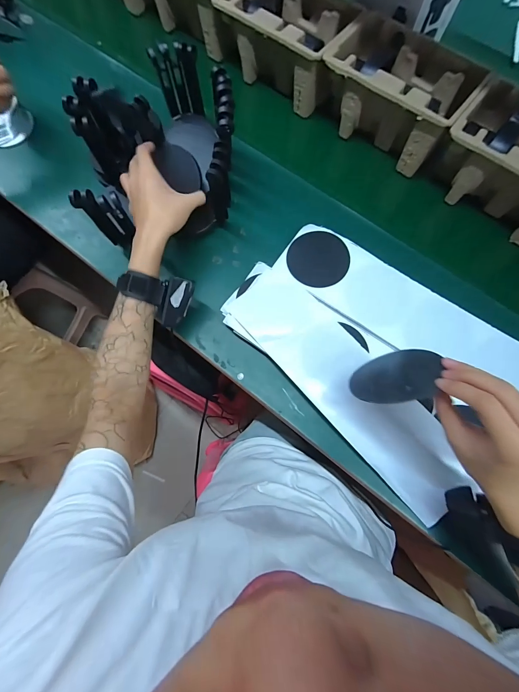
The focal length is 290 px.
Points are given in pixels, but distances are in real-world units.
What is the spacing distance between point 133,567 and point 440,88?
73.4cm

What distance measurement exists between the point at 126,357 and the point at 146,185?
0.220 m

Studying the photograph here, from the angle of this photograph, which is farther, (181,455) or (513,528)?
(181,455)

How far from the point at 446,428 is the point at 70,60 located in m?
1.029

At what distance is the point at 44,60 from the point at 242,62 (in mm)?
473

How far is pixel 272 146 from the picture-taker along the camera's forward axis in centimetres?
64.5

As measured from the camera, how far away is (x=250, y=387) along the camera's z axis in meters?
0.424

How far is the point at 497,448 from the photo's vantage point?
8.76 inches

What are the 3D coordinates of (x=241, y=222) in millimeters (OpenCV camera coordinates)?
(-32, -214, 506)

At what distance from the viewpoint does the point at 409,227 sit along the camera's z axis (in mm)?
589

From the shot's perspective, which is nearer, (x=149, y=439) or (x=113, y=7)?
(x=113, y=7)

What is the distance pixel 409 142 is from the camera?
1.563 ft

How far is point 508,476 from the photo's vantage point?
239 mm

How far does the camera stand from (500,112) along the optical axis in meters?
0.447

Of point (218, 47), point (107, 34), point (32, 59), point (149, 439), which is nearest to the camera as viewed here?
point (218, 47)

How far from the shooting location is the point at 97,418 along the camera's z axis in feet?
1.110

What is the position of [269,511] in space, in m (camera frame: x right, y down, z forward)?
(0.012, 0.208, 0.363)

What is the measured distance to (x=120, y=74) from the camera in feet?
1.968

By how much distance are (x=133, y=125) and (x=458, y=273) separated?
612 mm

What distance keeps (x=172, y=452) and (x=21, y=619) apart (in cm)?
97.9

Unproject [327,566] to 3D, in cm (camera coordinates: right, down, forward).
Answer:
(6.5, 21.2, 27.7)

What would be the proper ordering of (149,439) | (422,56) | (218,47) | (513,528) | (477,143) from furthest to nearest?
(149,439) → (218,47) → (422,56) → (477,143) → (513,528)

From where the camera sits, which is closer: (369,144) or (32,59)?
(369,144)
